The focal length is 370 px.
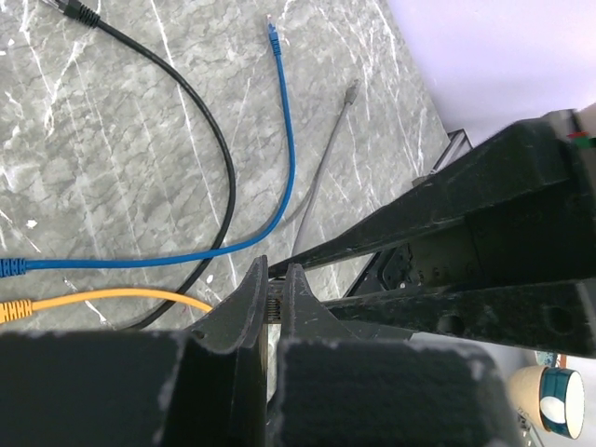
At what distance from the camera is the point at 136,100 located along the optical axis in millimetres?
309

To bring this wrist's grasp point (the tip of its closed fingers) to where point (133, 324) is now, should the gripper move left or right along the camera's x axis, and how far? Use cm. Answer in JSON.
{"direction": "left", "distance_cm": 12.4}

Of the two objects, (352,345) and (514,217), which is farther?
(514,217)

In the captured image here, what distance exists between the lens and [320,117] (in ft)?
1.482

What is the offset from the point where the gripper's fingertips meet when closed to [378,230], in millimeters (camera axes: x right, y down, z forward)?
(38, -16, -7)

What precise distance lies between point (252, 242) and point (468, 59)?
0.516 metres

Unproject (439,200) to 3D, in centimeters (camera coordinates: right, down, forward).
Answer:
(5.0, -0.9, 12.8)

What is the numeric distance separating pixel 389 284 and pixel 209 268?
25.6 cm

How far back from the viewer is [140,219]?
0.300m

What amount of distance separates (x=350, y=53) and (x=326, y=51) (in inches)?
2.01

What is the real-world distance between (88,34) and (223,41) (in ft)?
0.422

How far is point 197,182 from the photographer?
337mm

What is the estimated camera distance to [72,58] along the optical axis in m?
0.281

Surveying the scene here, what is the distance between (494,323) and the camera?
0.116 m

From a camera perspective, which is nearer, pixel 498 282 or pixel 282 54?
pixel 498 282

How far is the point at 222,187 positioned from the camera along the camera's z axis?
353 mm

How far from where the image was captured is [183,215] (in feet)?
1.064

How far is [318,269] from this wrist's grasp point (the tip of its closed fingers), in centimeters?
27.4

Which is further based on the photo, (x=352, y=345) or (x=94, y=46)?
(x=94, y=46)

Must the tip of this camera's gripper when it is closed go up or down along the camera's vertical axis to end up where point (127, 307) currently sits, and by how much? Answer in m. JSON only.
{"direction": "down", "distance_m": 0.047}

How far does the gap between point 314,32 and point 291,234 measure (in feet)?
0.870

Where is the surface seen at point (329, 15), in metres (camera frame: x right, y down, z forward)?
(0.044, -0.283, 0.485)

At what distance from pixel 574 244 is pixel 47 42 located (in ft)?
1.139

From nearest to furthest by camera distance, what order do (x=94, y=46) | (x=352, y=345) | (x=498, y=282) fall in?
(x=352, y=345), (x=498, y=282), (x=94, y=46)

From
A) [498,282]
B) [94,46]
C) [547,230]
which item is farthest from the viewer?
[94,46]

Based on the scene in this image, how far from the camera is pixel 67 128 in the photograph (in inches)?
10.76

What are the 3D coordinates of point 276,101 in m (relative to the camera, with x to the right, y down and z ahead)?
(-0.023, -0.140, 0.408)
